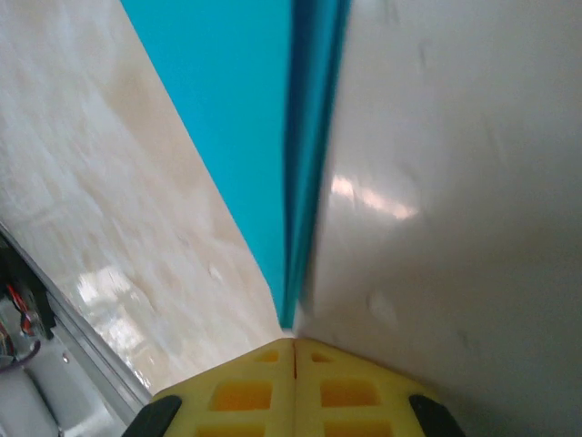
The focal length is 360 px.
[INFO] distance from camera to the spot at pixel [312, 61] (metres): 0.061
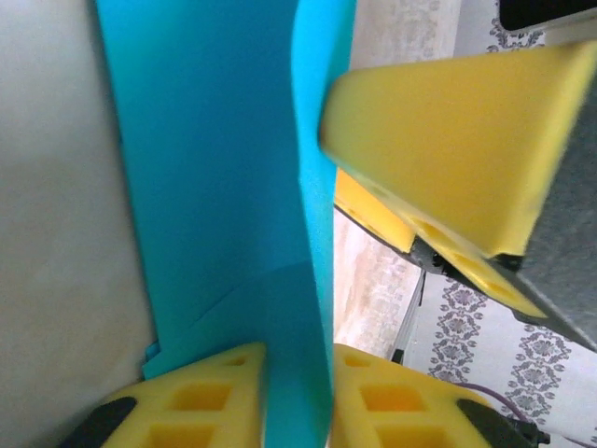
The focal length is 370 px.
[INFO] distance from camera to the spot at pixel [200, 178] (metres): 0.062
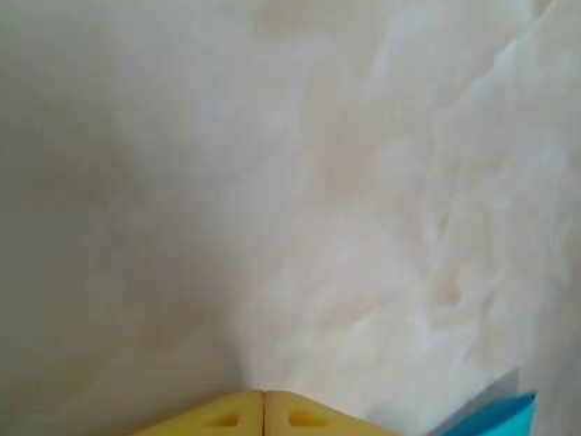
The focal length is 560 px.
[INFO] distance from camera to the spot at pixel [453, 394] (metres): 0.146
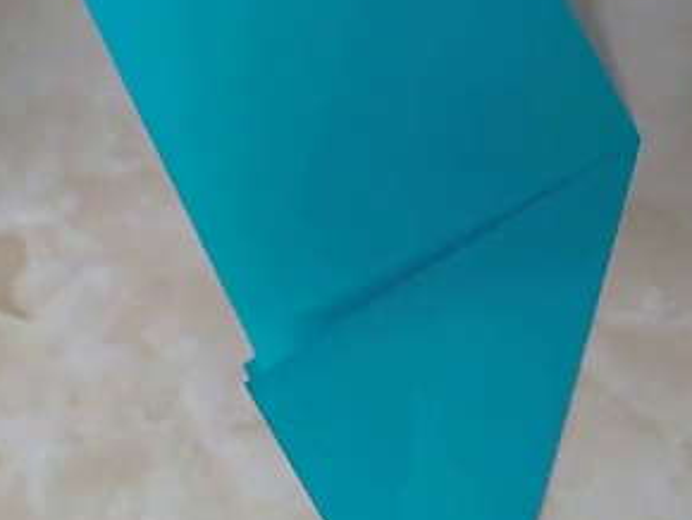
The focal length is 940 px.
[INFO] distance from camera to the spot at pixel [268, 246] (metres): 0.202
